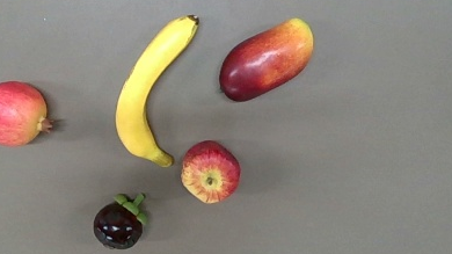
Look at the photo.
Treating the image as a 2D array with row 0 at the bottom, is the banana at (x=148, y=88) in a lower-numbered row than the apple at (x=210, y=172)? No.
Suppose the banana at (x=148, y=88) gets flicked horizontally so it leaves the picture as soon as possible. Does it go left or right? Left.
